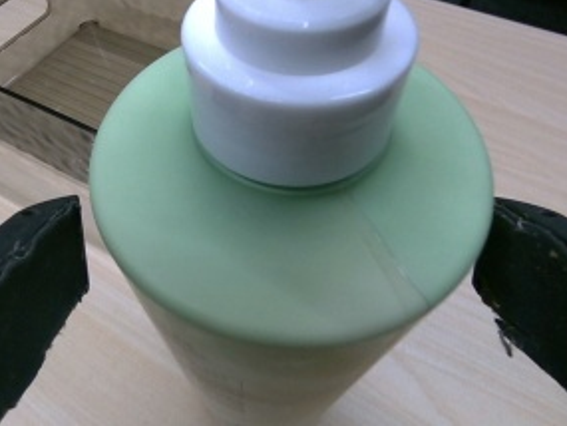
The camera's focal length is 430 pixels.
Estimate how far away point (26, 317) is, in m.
0.071
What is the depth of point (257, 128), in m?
0.056
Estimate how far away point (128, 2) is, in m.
0.372
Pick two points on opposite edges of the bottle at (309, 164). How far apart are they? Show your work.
Actual size: about 6.5 cm
Endpoints: (127, 277), (441, 84)
Apparent size = sqrt((441 - 127)^2 + (277 - 84)^2) = 369 px
